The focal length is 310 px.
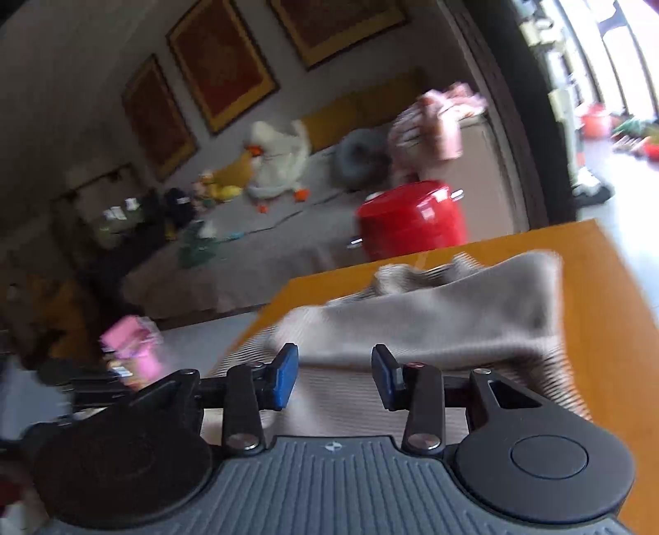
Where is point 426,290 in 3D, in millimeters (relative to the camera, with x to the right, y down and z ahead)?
(100, 12, 318)

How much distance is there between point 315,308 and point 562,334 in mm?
275

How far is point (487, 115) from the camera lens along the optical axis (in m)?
0.827

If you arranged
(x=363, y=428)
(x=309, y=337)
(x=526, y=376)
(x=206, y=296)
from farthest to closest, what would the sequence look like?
(x=206, y=296), (x=309, y=337), (x=363, y=428), (x=526, y=376)

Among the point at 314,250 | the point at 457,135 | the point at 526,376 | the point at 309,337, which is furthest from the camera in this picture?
the point at 314,250

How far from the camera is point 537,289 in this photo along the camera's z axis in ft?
0.730

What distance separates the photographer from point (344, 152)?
4.787 feet

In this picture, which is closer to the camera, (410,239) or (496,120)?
(410,239)

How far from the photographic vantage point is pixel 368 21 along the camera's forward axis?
125.9 cm

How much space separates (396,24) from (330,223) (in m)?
1.217

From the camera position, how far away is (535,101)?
91.9 cm

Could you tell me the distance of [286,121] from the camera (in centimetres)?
178.4

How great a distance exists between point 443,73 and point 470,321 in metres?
1.595

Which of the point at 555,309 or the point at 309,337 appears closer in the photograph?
the point at 555,309

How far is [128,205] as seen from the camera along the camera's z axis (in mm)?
2537

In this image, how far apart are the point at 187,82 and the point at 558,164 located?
2538 millimetres

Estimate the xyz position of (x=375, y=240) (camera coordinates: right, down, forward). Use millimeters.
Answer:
(93, -85, 677)

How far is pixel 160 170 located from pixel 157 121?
1.610 ft

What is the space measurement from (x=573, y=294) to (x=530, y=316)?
0.072 m

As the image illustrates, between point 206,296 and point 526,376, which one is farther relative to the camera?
point 206,296

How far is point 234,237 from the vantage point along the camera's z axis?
2.043 m

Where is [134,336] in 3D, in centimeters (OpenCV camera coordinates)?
(-79.9, 22.9, 103.3)

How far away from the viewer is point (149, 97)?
6.721 ft
